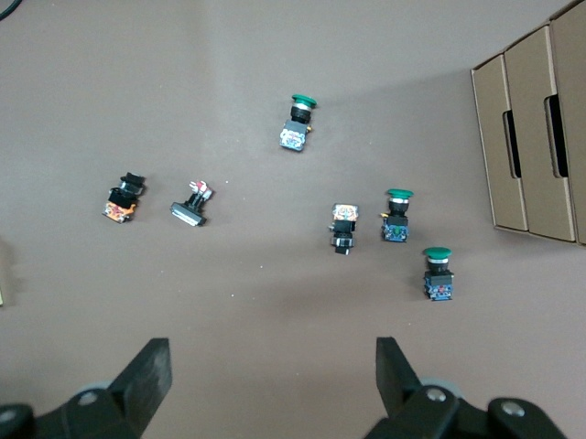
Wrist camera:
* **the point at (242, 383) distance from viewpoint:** 592 millimeters
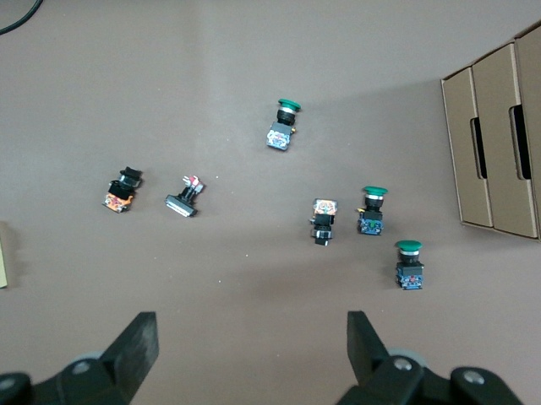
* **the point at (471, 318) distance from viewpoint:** 568 millimeters
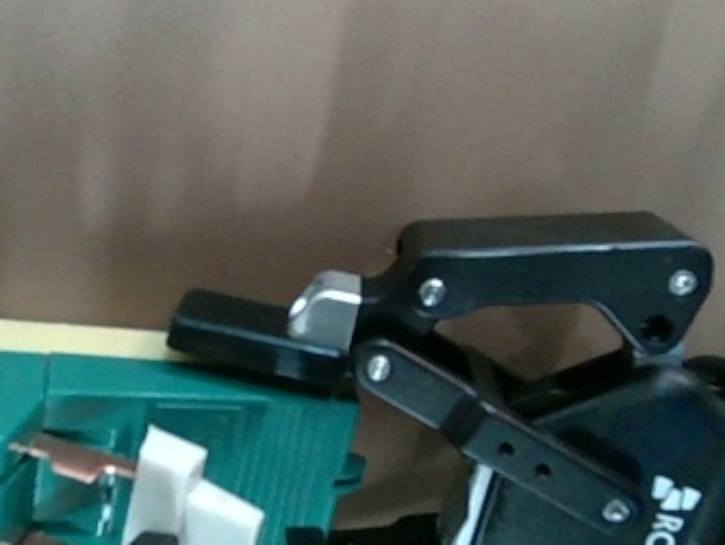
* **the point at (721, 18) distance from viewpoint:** 212 millimeters
